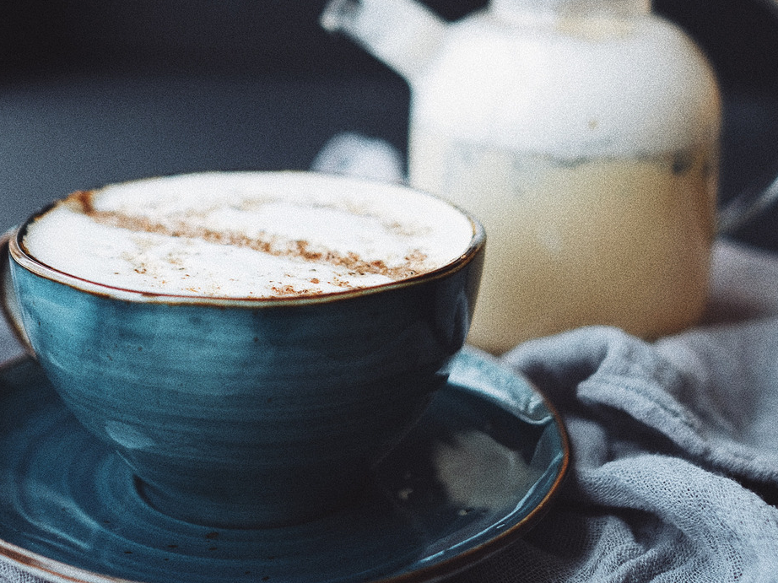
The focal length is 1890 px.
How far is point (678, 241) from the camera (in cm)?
60.9
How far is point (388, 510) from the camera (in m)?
0.490
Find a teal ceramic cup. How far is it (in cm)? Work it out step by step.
Position in the image: (241, 380)
Edge pixels: (43, 369), (436, 389)
Span in pixels = sqrt((436 - 43)^2 + (389 - 369)^2) = 394 px
True span: about 9.6 cm
Distance = focal length * true span / span in pixels = 1890 * 9.6 / 394 = 46.1 cm
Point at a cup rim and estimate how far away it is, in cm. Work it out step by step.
Position in the image: (235, 301)
Edge pixels: (24, 268), (478, 252)
Span in pixels = sqrt((478 - 24)^2 + (268 - 252)^2) = 454 px
True span: about 11.2 cm
Distance = focal length * true span / span in pixels = 1890 * 11.2 / 454 = 46.6 cm
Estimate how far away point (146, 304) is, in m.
0.448
